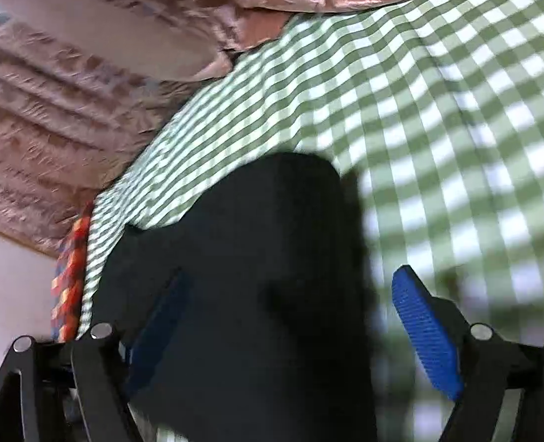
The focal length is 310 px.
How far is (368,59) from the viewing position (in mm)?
225

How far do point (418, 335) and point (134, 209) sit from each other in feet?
1.80

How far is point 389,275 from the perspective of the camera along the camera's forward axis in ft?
0.53

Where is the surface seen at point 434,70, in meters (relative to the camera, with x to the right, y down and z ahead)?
(0.113, -0.103, 0.172)

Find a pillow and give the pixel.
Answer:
[239,322]

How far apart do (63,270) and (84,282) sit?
0.18 m

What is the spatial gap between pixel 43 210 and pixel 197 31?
0.90m

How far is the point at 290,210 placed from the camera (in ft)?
0.55

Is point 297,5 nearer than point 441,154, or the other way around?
point 441,154

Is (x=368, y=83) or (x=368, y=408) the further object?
(x=368, y=83)

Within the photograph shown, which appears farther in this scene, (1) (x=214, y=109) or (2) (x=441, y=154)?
(1) (x=214, y=109)

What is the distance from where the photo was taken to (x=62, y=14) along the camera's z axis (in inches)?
10.38

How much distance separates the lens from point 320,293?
14.6cm

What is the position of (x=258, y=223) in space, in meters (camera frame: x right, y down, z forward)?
(-0.008, 0.002, 0.180)

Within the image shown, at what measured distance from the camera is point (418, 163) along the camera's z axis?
0.552 ft

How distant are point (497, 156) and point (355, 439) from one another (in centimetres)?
16.2

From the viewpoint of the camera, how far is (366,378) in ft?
0.43

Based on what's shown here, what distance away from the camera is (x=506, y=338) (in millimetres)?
103

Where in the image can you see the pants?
(249,296)
